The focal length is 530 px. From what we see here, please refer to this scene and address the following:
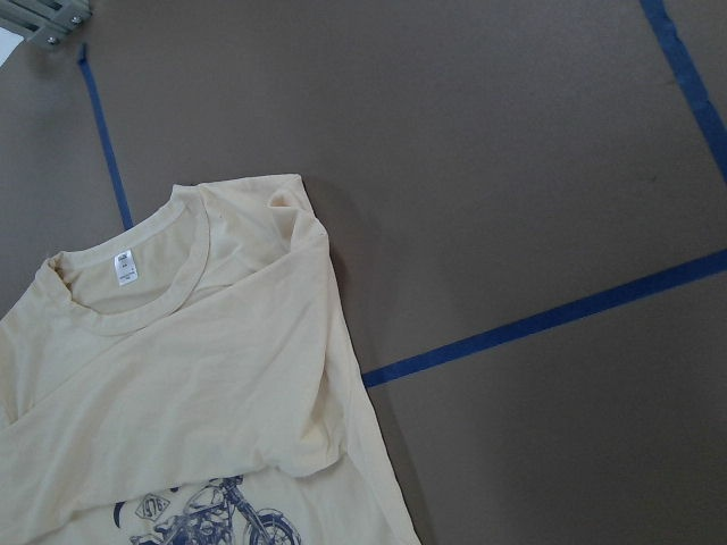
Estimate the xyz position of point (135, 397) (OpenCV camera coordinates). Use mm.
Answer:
(-182, 101, 418)

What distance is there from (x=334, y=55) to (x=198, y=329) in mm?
221

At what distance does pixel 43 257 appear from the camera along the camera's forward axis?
486 mm

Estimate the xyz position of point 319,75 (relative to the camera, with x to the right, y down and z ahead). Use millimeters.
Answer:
(-31, -136, 366)

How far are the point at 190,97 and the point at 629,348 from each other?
35.8 cm

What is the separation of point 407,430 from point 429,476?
1.19 inches

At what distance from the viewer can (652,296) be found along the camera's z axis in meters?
0.277

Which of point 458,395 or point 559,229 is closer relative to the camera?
point 559,229

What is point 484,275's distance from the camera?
31.5 centimetres

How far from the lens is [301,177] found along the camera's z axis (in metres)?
0.370

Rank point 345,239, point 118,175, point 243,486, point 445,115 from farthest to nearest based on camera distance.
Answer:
point 118,175, point 243,486, point 345,239, point 445,115

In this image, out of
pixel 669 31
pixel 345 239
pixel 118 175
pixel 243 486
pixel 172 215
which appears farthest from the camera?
pixel 118 175

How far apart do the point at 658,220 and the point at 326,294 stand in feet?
0.631

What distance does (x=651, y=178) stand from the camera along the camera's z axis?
0.915 ft

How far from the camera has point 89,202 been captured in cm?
46.2

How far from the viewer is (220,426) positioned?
1.243ft

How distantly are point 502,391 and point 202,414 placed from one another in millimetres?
218

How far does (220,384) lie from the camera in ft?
1.252

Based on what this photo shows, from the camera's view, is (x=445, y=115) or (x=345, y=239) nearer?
(x=445, y=115)

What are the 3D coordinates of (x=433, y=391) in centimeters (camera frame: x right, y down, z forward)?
(4.2, 7.5, 32.5)

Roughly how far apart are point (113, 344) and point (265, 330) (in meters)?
0.164

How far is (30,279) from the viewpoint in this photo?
49.4 centimetres

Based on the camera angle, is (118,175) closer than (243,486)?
No
